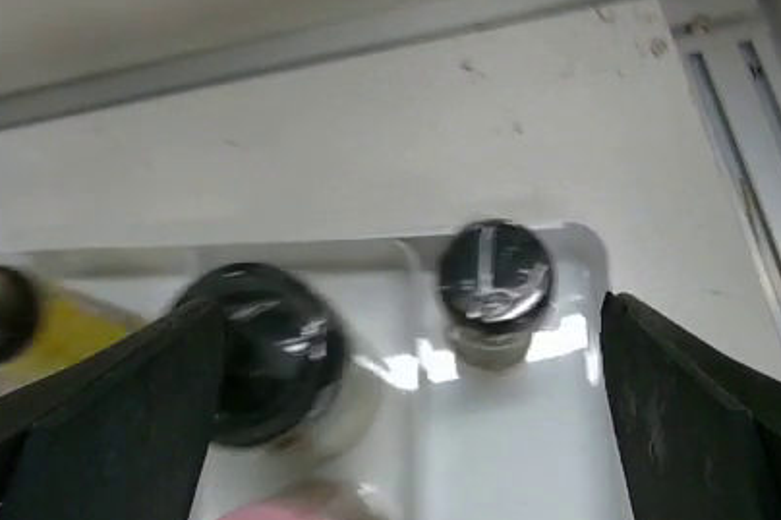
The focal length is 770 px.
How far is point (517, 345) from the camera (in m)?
0.289
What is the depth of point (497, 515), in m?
0.332
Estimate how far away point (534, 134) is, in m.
0.394
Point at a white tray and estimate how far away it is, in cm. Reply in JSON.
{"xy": [493, 470], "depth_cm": 33.9}
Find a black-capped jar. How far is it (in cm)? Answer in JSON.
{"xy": [497, 271], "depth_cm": 26.4}
